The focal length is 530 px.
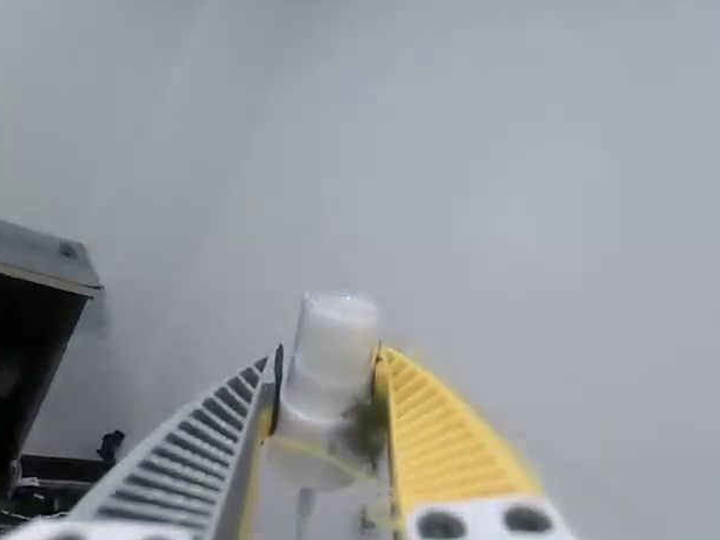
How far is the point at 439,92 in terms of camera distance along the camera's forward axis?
0.612m

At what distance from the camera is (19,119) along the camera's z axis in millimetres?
811

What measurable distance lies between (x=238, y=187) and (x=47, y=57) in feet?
1.215

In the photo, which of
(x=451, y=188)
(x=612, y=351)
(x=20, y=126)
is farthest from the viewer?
(x=20, y=126)

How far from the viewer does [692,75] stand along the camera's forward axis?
45.8 cm

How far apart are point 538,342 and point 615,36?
297 millimetres

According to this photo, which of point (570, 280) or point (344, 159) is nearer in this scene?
point (570, 280)

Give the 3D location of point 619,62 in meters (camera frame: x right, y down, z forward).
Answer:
(0.240, -0.192, 0.500)

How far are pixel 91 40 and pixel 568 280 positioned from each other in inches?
31.37

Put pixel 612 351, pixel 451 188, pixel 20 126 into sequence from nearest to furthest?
pixel 612 351, pixel 451 188, pixel 20 126

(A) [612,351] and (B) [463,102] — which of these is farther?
(B) [463,102]

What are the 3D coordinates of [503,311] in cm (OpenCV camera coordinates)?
(13.6, 4.0, 50.8)

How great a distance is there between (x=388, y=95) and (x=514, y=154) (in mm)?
196

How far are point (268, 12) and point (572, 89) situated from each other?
0.510 m

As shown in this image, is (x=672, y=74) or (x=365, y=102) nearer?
(x=672, y=74)

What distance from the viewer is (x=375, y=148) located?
64.9 centimetres

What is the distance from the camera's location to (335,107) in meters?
0.706

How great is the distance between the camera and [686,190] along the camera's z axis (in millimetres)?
440

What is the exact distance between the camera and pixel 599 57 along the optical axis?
512 millimetres

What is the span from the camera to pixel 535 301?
49.2 centimetres

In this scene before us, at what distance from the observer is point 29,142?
82.3cm

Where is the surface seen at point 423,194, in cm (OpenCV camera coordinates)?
(7.0, -8.4, 59.2)

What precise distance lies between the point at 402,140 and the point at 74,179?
0.568m
